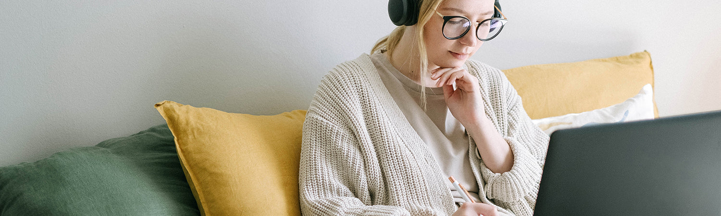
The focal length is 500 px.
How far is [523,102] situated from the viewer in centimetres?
161

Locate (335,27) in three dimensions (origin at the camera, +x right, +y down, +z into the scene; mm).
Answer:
(-76, -243, 1502)

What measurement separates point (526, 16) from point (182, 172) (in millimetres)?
1324

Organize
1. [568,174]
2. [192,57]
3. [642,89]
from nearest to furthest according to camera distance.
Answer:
[568,174] < [192,57] < [642,89]

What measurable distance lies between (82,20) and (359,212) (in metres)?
0.75

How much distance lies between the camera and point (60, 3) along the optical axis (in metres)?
1.09

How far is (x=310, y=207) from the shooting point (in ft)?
3.36

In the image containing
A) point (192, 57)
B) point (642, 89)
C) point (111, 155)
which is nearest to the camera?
point (111, 155)

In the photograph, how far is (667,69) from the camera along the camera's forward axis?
2.16 metres

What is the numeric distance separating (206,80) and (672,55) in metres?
1.94

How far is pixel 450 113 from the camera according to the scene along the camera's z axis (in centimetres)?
125

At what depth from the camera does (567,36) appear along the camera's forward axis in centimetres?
194

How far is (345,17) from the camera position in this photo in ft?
4.96

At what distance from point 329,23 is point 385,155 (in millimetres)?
551

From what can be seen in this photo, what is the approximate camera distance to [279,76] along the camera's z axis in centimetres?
144

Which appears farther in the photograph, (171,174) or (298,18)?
(298,18)

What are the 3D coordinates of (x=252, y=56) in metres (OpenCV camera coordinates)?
(-0.30, -0.14, 1.39)

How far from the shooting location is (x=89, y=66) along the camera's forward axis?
1.14 m

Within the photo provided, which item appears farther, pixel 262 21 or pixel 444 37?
pixel 262 21

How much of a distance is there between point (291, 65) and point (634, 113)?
3.51 feet

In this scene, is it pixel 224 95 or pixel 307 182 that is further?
pixel 224 95

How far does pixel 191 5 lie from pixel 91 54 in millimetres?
261

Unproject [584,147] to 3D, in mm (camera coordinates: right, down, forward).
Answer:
(271, 48, 605)
